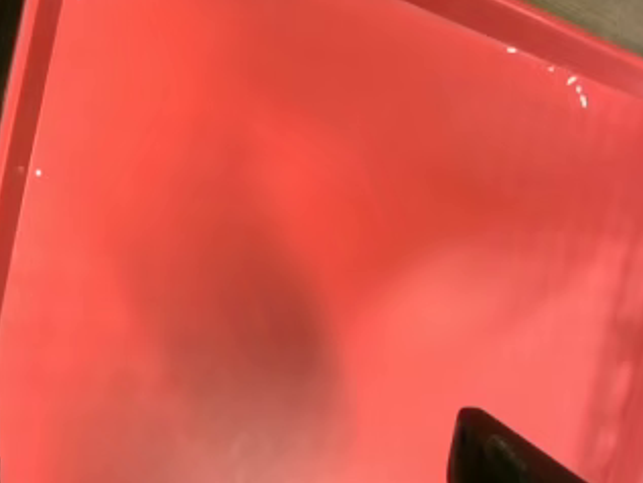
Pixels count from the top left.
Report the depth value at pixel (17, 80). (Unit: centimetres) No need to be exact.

19 centimetres

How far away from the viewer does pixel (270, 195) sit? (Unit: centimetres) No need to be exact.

26 centimetres

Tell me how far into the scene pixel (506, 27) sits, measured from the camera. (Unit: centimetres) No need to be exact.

30 centimetres

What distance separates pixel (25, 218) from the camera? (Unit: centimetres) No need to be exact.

21 centimetres

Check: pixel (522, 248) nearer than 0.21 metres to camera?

nope

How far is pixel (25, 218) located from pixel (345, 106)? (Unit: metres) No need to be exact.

0.13 metres

